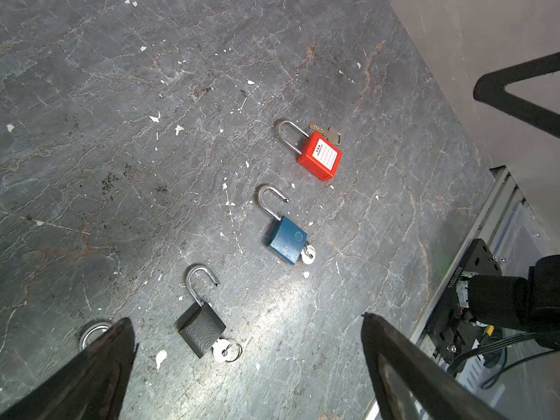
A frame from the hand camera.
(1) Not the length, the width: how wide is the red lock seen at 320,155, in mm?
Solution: 43 mm
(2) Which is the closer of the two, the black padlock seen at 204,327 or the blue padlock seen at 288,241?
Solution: the black padlock
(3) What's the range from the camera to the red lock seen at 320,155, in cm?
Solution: 28.4 cm
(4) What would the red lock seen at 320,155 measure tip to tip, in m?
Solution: 0.089 m
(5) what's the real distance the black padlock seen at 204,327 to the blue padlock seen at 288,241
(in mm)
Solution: 112 mm
